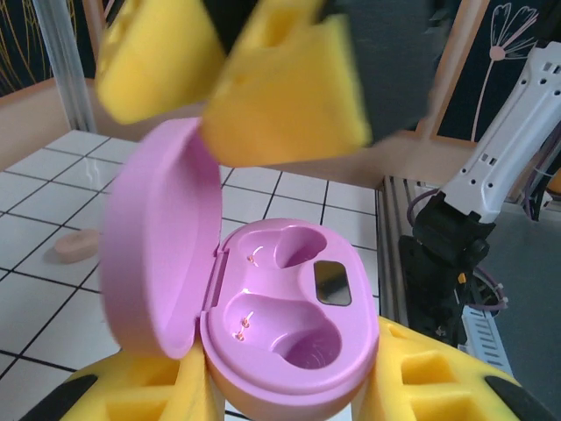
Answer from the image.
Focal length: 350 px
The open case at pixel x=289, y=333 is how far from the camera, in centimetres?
It's roughly 7.8 centimetres from the lens.
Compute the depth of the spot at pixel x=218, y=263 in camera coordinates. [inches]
I'd say 3.5 inches.
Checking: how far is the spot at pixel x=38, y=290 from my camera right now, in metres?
About 0.444 metres from the camera.
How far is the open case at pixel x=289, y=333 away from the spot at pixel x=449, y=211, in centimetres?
Looks like 40.8 centimetres.
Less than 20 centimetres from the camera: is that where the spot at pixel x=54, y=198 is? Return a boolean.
false
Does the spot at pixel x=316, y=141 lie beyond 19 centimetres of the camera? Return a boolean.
false
